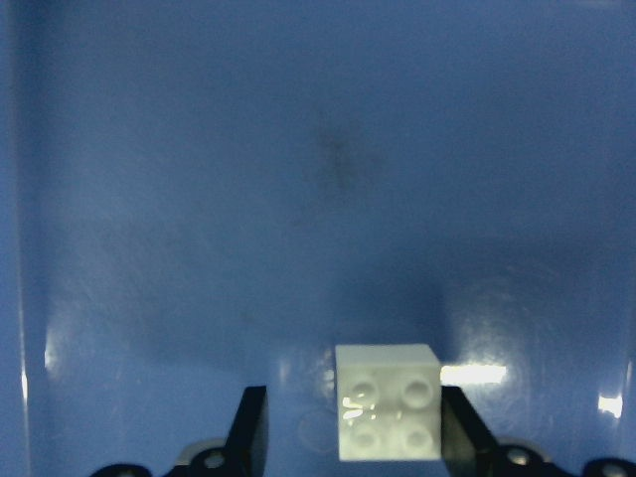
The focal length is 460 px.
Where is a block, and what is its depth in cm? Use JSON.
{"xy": [390, 388], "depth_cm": 14.7}
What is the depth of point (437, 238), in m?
0.162
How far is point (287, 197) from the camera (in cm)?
16.1
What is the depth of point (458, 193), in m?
0.160
